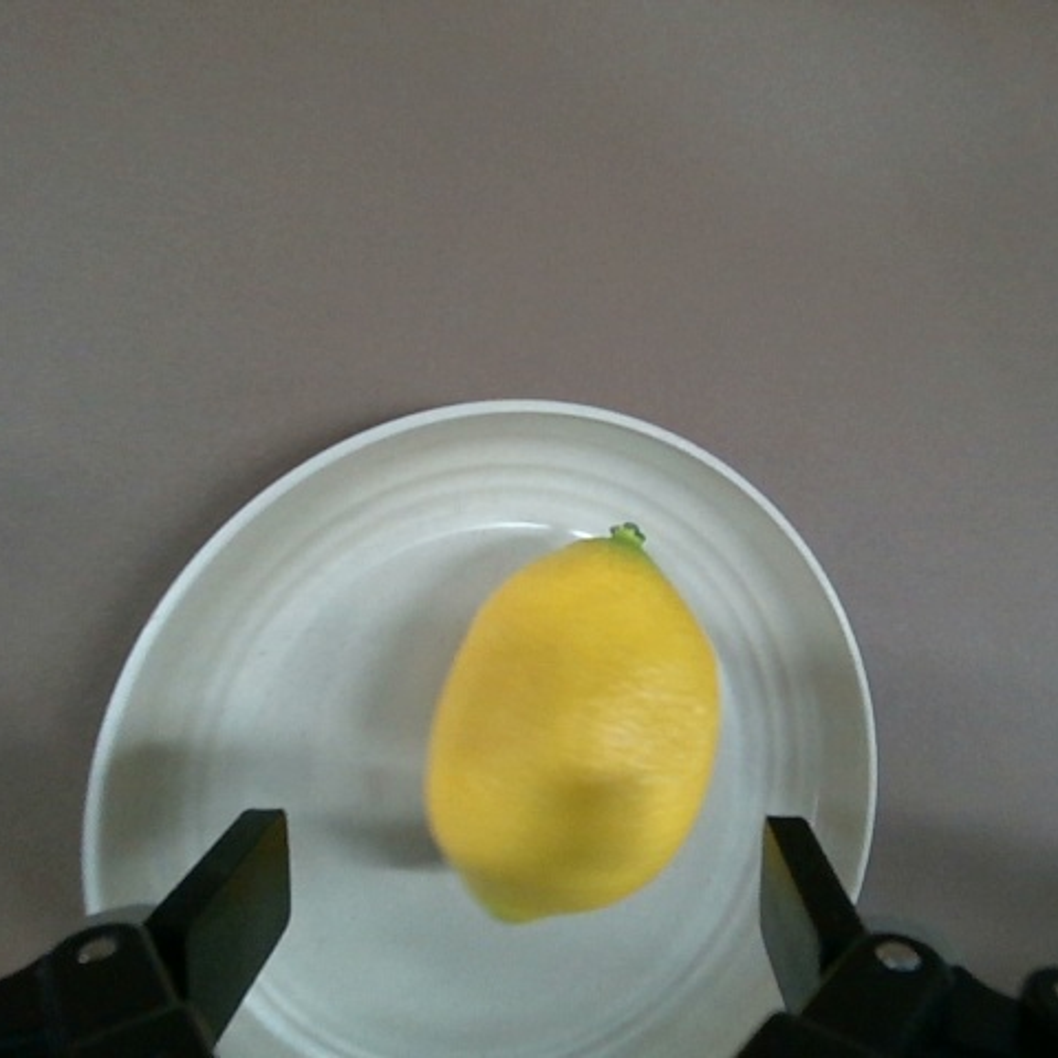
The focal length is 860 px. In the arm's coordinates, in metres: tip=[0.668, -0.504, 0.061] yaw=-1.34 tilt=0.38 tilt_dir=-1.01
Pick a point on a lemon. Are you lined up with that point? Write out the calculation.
Lemon: pixel (576, 728)
Spot straight below the gripper: (526, 861)
Error right in the picture ~ 0.007 m
Error up in the picture ~ 0.027 m
Picture right, in the arm's axes = (cos(yaw), sin(yaw)) = (cos(-1.34), sin(-1.34)) = (0.229, -0.973)
Picture up, in the arm's axes = (-sin(yaw), cos(yaw)) = (0.973, 0.229)
Move = error right * picture right + error up * picture up = 0.007 * (0.229, -0.973) + 0.027 * (0.973, 0.229) = (0.028, -0.001) m
New position = tip + move = (0.668, -0.504) + (0.028, -0.001) = (0.696, -0.505) m
Distance to move = sqrt(0.028**2 + (-0.001)**2) = 0.028 m
Lined up (within 0.02 m)? 0.028 >= 0.02, so no
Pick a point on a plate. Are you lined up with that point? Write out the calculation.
Plate: pixel (287, 671)
Spot straight below the gripper: (526, 861)
Error right in the picture ~ -0.042 m
Error up in the picture ~ 0.034 m
Picture right, in the arm's axes = (cos(yaw), sin(yaw)) = (cos(-1.34), sin(-1.34)) = (0.229, -0.973)
Picture up, in the arm's axes = (-sin(yaw), cos(yaw)) = (0.973, 0.229)
Move = error right * picture right + error up * picture up = -0.042 * (0.229, -0.973) + 0.034 * (0.973, 0.229) = (0.023, 0.049) m
New position = tip + move = (0.668, -0.504) + (0.023, 0.049) = (0.691, -0.455) m
Distance to move = sqrt(0.023**2 + 0.049**2) = 0.054 m
Lined up (within 0.02 m)? 0.054 >= 0.02, so no
